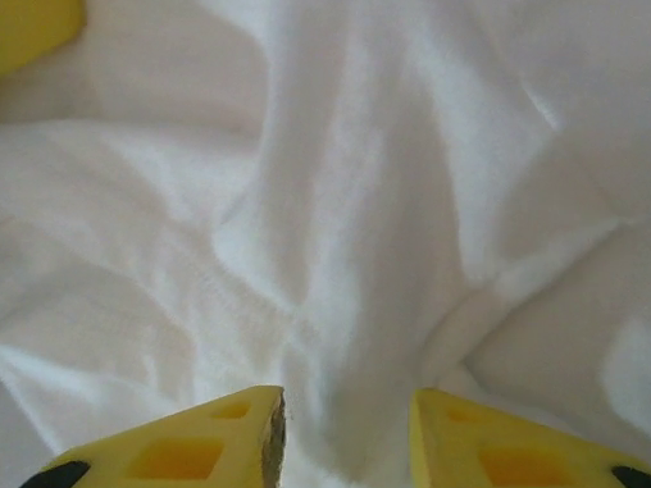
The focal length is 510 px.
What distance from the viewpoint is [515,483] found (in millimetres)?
72

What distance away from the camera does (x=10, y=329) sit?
7.06 inches

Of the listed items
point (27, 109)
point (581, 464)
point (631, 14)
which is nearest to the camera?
point (581, 464)

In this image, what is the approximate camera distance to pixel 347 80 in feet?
0.366

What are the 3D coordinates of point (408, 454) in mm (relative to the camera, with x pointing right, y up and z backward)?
(18, -46, -110)

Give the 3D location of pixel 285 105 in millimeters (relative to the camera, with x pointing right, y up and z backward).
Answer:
(-9, 32, -117)

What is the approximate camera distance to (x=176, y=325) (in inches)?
5.56

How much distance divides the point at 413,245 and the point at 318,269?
0.023 metres

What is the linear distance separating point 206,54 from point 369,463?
109 mm

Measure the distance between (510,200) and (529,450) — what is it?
0.048 meters

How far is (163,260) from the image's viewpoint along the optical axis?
13.8cm

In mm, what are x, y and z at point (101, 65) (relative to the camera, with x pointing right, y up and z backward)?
(-66, 53, -149)

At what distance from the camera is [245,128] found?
128 millimetres

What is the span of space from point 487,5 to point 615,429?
8.6cm

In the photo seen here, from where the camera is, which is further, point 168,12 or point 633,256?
point 168,12

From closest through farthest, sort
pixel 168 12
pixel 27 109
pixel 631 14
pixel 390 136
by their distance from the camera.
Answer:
pixel 631 14, pixel 390 136, pixel 168 12, pixel 27 109

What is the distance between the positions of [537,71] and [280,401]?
7.8cm

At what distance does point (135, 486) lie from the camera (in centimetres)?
6.1

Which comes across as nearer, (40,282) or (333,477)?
(333,477)

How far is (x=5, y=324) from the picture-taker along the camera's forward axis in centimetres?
18.1

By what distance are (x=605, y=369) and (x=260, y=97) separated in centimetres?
9.7

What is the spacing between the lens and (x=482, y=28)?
0.098 meters

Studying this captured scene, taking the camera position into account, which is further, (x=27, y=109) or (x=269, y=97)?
(x=27, y=109)
